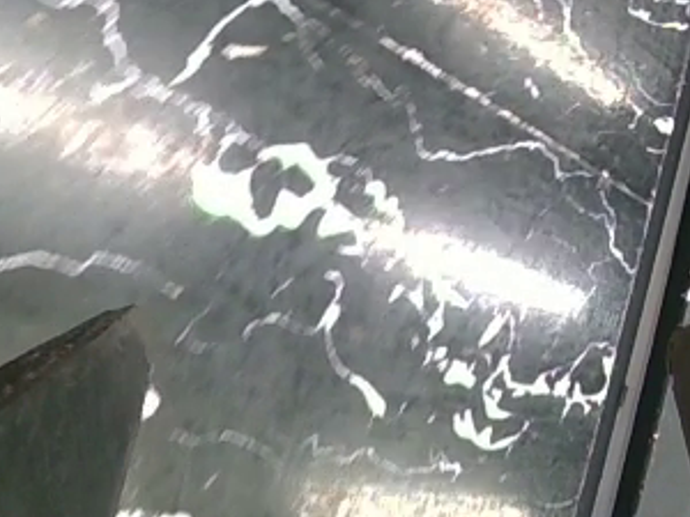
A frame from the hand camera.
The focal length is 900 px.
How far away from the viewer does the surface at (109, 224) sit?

213mm, roughly.

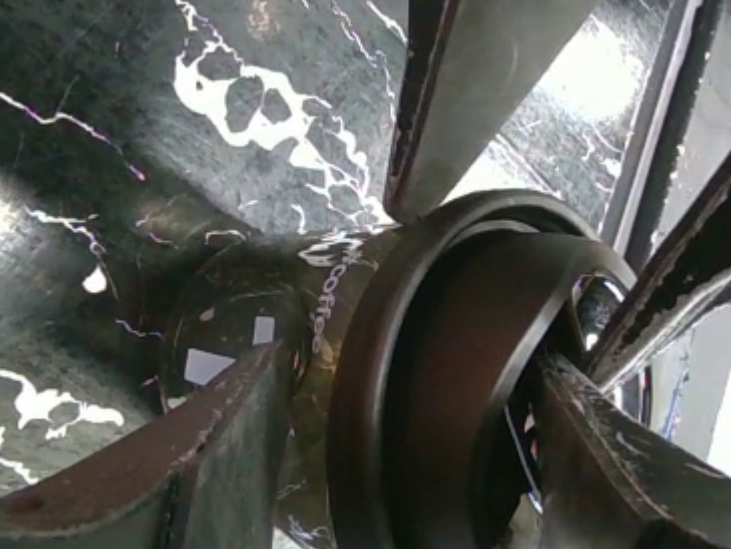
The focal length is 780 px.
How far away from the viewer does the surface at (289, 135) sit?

227mm, roughly.

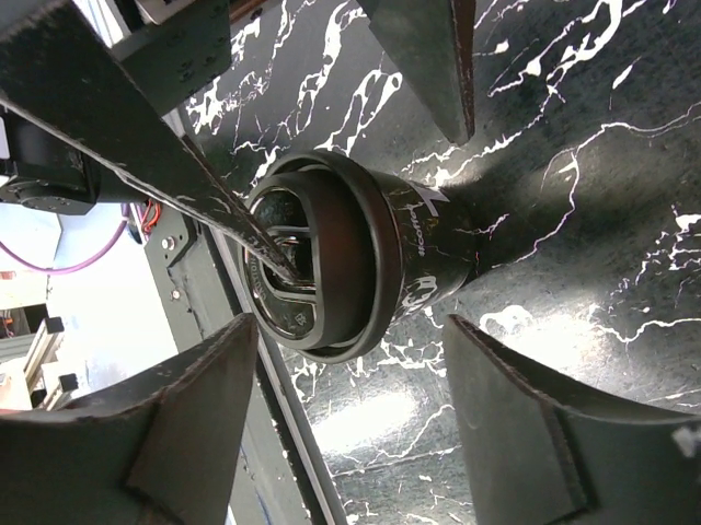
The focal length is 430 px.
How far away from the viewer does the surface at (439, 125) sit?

184mm, roughly.

